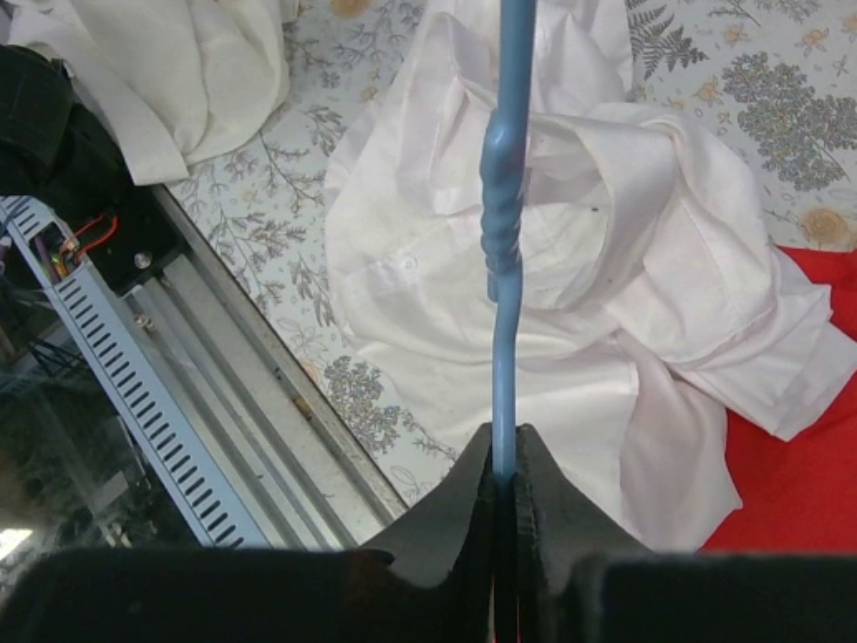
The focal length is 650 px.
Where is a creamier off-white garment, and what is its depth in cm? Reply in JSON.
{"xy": [171, 43], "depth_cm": 52.7}
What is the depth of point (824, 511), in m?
0.398
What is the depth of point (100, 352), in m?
0.516
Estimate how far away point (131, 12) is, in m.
0.509
